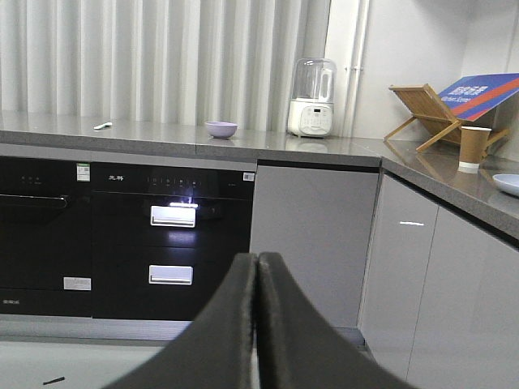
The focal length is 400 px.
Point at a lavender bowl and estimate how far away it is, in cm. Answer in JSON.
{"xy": [220, 128], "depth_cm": 158.4}
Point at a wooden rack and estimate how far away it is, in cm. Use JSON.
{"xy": [426, 113], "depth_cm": 185.5}
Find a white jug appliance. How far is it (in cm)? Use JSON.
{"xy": [312, 97], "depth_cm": 192.7}
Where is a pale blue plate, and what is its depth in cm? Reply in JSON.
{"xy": [506, 182], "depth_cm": 98.7}
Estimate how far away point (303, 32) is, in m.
2.018
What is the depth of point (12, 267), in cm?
151.8
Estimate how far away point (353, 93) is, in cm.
204.7
